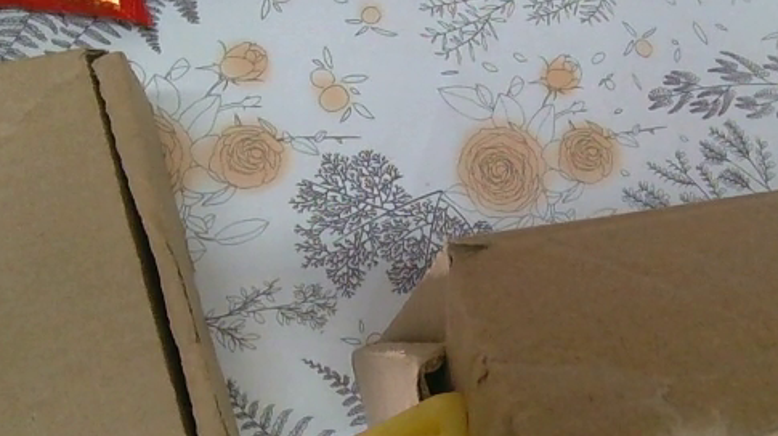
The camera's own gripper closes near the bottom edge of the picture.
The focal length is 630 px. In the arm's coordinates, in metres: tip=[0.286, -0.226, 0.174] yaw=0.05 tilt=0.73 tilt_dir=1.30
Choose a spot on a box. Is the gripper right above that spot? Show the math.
Box: at (721, 311)
Where the gripper would land: (365, 380)
Offset right in the picture ≈ 0.033 m
Offset up in the picture ≈ 0.016 m
Picture right, in the arm's axes = (cos(yaw), sin(yaw)) = (cos(0.05), sin(0.05)) = (0.999, 0.050)
Picture up, in the arm's axes = (-sin(yaw), cos(yaw)) = (-0.050, 0.999)
Move = offset right × picture right + offset up × picture up = 0.033 × (0.999, 0.050) + 0.016 × (-0.050, 0.999) = (0.032, 0.018) m
New position = tip + move = (0.286, -0.226) + (0.032, 0.018) = (0.318, -0.208) m
Distance to move = √(0.032² + 0.018²) = 0.037 m
Lined up (within 0.02 m)? 0.037 ≥ 0.02, so no
